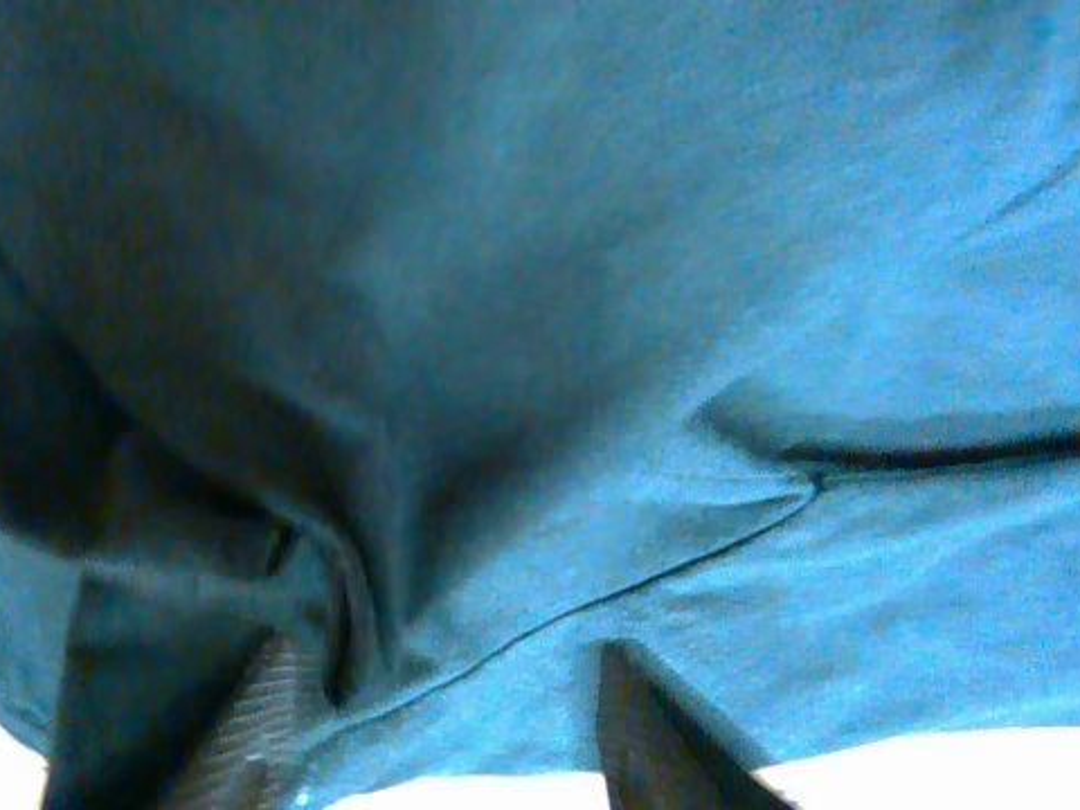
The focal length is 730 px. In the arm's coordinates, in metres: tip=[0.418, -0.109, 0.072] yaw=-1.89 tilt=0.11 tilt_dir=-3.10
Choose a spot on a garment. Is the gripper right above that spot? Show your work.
Garment: at (473, 338)
Spot straight below the gripper: (431, 403)
Gap right in the picture ≈ 0.008 m
Gap up in the picture ≈ 0.014 m
Picture right, in the arm's axes = (cos(yaw), sin(yaw)) = (cos(-1.89), sin(-1.89)) = (-0.314, -0.949)
Picture up, in the arm's axes = (-sin(yaw), cos(yaw)) = (0.949, -0.314)
Move = gap right × picture right + gap up × picture up = 0.008 × (-0.314, -0.949) + 0.014 × (0.949, -0.314) = (0.011, -0.012) m
New position = tip + move = (0.418, -0.109) + (0.011, -0.012) = (0.429, -0.121) m
Distance to move = √(0.011² + (-0.012)²) = 0.016 m
Lined up (within 0.02 m)? 0.016 < 0.02, so yes
